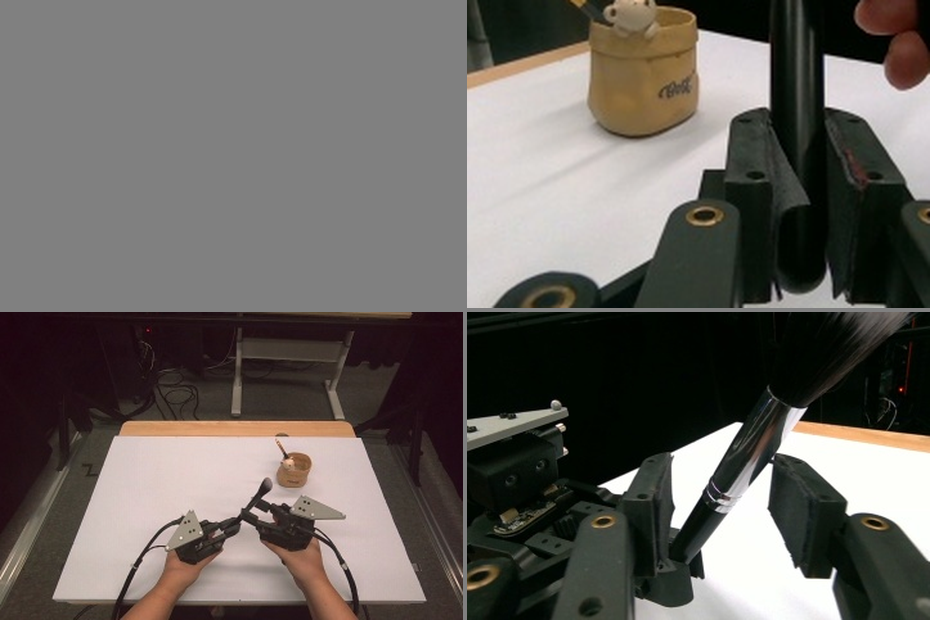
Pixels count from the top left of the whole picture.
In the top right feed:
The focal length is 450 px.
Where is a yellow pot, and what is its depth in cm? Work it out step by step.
Location: (643, 73)
Edges: (591, 58), (695, 58)
Apparent size = 695 - 591 = 104 px
Real size ≈ 7.3 cm
Depth = focal length * real size / apparent size = 450 * 7.3 / 104 = 31.6 cm
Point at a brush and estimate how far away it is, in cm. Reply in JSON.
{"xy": [796, 85], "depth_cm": 8.7}
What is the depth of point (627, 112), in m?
0.312
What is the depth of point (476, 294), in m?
0.195
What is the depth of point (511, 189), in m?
0.267
